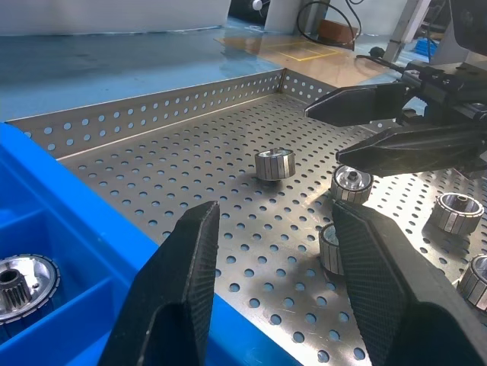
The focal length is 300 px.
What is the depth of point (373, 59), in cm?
88.2
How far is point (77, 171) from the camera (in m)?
0.24
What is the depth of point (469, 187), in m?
0.34
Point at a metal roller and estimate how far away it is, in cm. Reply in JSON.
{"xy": [457, 213], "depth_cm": 24.7}
